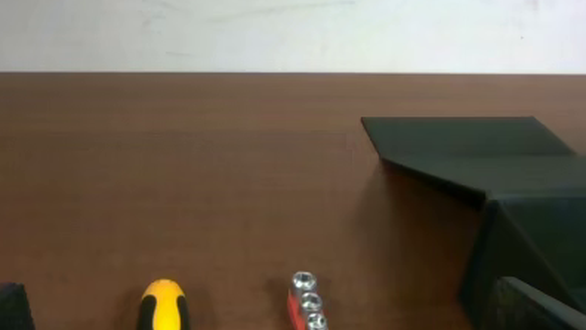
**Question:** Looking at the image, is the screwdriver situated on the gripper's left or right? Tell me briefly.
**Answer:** For the screwdriver, it's left.

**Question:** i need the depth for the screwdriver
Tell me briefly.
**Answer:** Its depth is about 251 millimeters.

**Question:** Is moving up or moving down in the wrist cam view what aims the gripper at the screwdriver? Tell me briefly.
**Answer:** Down.

